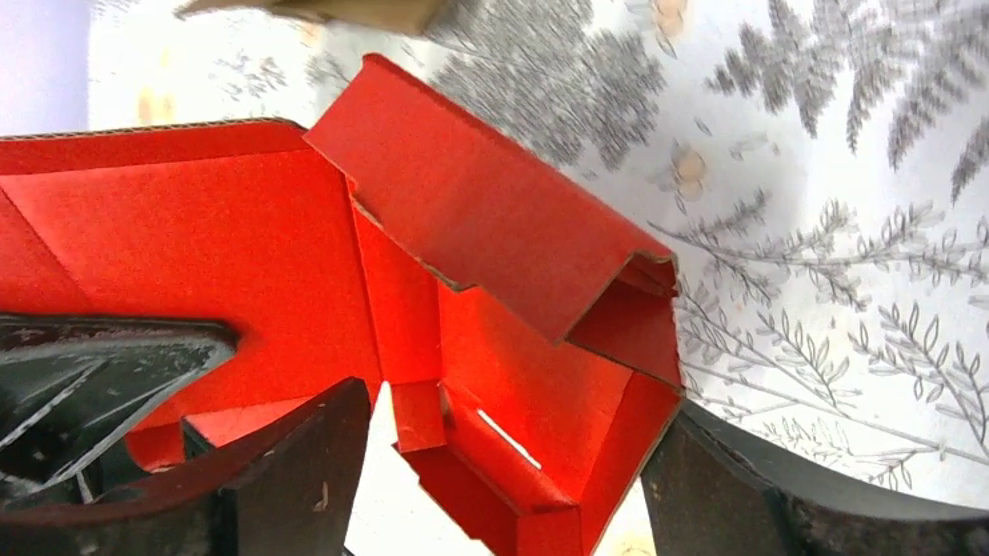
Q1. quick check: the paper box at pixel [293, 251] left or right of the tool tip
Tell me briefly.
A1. Should be left.

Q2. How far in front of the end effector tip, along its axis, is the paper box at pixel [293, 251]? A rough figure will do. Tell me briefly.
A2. 42 mm from the fingertips.

